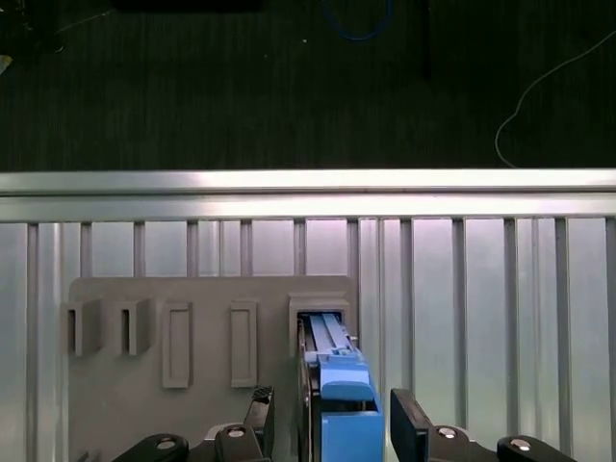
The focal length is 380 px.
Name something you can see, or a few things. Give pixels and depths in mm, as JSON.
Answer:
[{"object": "disk", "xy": [337, 371], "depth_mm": 131}]

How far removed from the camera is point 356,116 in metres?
1.089

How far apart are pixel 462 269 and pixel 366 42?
999 millimetres

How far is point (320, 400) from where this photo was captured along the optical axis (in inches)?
4.99

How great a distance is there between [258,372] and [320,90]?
0.968m

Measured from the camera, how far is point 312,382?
13.7cm

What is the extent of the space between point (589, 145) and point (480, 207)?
1.103m

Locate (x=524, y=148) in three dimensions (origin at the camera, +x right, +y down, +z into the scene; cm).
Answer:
(62.8, -25.3, 109.9)

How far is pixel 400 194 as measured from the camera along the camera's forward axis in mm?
287

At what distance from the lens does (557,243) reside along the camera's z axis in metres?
0.290

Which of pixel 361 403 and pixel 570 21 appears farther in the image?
pixel 570 21

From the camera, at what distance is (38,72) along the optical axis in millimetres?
1073

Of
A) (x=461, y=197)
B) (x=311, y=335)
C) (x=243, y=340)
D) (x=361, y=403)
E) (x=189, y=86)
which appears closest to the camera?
(x=361, y=403)

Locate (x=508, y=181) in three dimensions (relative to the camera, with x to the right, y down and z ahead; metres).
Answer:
(0.151, -0.041, 0.286)

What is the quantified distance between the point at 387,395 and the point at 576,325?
0.505 feet

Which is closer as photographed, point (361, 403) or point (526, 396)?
point (361, 403)

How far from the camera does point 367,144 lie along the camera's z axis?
1.084 meters

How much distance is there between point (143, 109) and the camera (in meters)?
1.077
